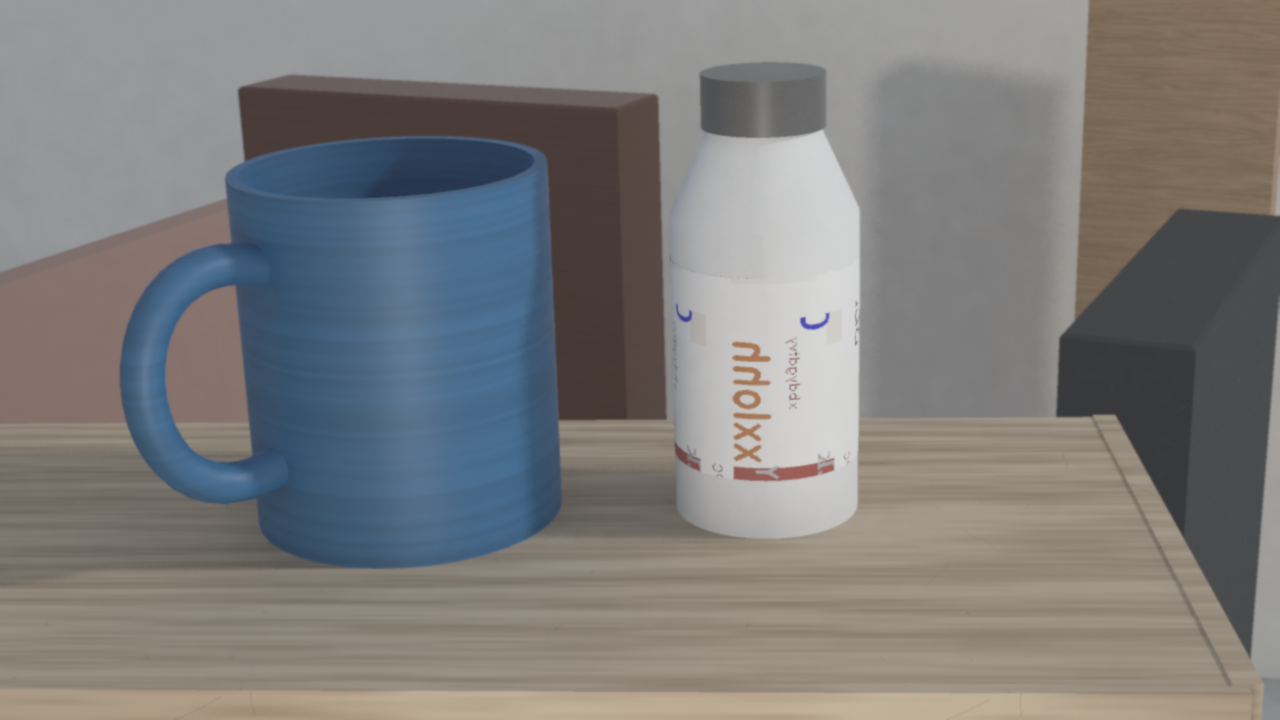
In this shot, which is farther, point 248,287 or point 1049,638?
point 248,287

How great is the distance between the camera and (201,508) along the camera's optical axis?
475 millimetres

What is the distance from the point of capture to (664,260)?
3.277m

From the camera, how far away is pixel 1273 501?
10.325 feet

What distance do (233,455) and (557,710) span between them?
0.569ft

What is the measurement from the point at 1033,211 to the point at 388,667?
2.820 m

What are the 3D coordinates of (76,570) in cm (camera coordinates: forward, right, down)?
(43.9, -13.5, 5.0)

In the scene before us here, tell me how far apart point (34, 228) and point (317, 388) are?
333.7 cm

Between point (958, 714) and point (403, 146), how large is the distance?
8.26 inches

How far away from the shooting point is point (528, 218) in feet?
1.414

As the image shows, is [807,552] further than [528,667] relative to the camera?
Yes

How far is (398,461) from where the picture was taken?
426 mm

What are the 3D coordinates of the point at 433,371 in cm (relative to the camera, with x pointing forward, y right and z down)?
(42.2, -4.8, 0.3)

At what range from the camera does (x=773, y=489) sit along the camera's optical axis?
0.441m

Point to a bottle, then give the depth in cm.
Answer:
(765, 311), 42.8 cm

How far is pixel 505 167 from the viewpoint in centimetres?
46.8

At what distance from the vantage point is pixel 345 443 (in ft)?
1.398

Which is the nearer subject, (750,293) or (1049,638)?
(1049,638)
